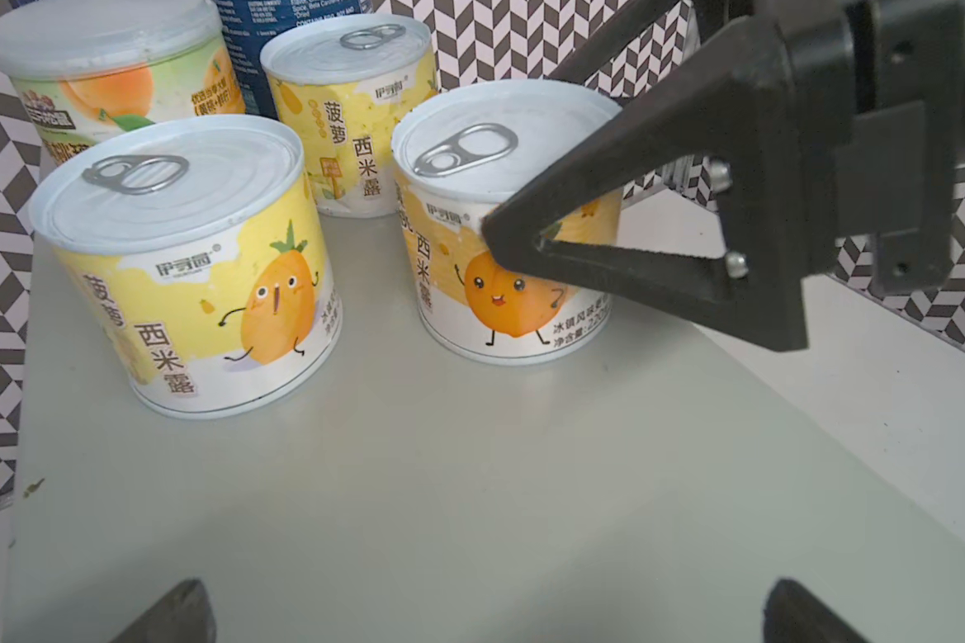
From end to end, how long is the white-lidded can near (177, 219)?
A) 10cm B) 32cm C) 5cm D) 18cm
A) 10cm
I'd like to know the distance between the pineapple can near (352, 68) and the white-lidded can near (177, 219).
A) 7cm B) 11cm
B) 11cm
Distance from camera: which is greater, the white-lidded can near (177, 219) or the pineapple can near (352, 68)?
A) the white-lidded can B) the pineapple can
B) the pineapple can
